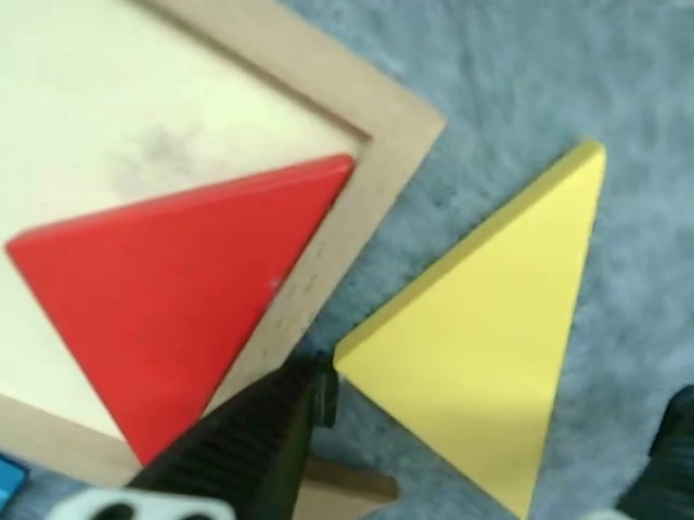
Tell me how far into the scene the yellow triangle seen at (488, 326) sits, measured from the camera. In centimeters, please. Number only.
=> 10.0
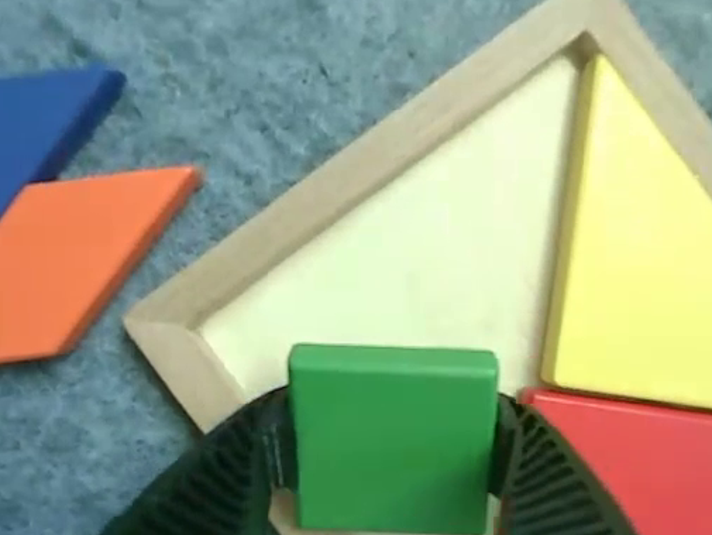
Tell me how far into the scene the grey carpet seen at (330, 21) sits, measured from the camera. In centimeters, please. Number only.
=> 14.2
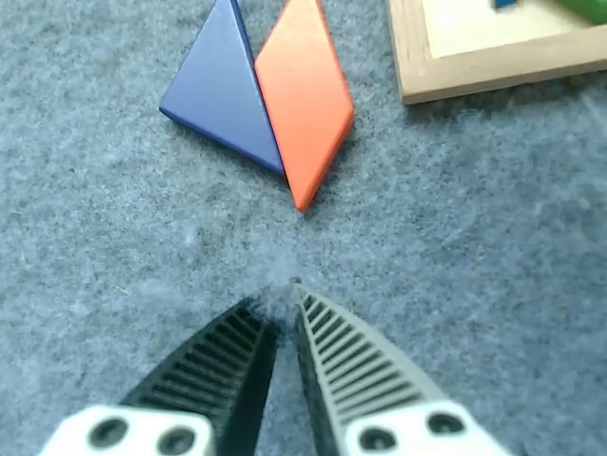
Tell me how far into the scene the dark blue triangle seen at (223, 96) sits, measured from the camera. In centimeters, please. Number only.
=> 13.6
